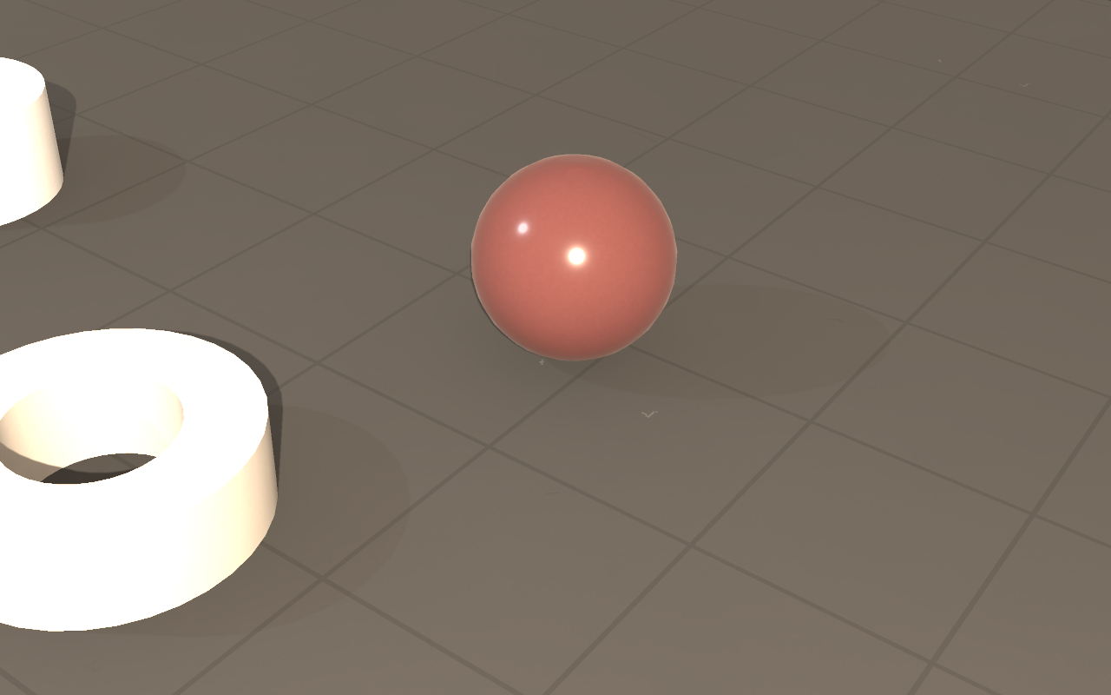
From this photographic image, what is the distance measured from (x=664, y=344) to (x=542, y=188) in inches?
1.95

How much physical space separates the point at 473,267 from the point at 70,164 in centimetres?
14.1

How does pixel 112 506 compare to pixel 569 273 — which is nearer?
pixel 112 506

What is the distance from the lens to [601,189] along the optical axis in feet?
0.889

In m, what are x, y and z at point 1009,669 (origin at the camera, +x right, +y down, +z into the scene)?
(0.074, 0.052, 0.225)

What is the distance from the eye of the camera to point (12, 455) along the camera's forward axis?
9.76 inches

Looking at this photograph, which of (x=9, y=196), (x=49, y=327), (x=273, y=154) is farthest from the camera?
(x=273, y=154)

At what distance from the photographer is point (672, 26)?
45.4cm

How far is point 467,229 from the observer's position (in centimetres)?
34.0

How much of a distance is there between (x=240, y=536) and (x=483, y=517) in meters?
0.043

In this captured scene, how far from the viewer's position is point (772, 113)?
1.313 feet

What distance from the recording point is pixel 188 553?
229mm

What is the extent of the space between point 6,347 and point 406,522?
0.342 ft

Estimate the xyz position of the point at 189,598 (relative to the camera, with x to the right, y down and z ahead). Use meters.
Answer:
(-0.062, 0.042, 0.233)

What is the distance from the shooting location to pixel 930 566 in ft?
0.802

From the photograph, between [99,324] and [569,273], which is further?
[99,324]

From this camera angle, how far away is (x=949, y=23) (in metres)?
0.463

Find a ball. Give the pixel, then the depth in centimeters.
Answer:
[574, 257], 26.6 centimeters
